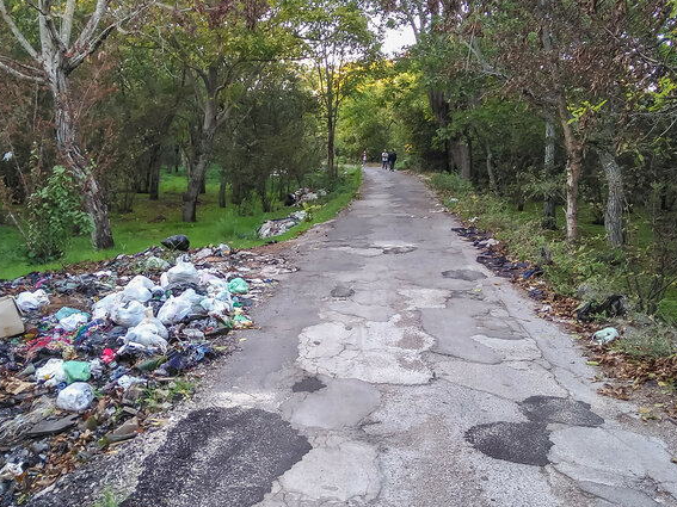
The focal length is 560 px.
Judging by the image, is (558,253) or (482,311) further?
(558,253)

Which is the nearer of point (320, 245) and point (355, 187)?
point (320, 245)

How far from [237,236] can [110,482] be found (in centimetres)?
1195

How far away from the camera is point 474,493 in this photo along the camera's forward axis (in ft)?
11.6

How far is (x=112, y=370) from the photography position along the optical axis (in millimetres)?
5184

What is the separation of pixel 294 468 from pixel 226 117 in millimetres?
18042

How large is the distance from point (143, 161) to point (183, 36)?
7.50 m

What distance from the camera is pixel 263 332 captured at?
6.52 meters

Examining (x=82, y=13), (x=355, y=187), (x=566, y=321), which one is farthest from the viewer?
(x=355, y=187)

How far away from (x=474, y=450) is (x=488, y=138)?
1671cm

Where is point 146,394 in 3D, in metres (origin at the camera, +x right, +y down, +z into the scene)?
(-1.68, 1.23, 4.80)

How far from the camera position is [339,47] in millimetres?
25954

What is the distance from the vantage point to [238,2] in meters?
13.8

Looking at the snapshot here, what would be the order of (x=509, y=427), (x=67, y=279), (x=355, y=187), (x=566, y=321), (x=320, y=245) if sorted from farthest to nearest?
(x=355, y=187)
(x=320, y=245)
(x=67, y=279)
(x=566, y=321)
(x=509, y=427)

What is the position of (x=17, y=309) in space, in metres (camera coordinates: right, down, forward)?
(-3.74, 0.65, 6.33)

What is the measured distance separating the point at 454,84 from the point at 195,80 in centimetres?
930

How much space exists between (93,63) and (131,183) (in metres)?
6.83

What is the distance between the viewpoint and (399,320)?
22.8ft

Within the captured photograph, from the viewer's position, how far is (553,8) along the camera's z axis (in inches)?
354

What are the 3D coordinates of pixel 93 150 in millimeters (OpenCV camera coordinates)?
(-7613, -3191, 17115)

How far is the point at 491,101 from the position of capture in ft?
54.9

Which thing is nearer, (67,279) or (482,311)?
(482,311)

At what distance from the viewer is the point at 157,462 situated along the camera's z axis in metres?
3.81
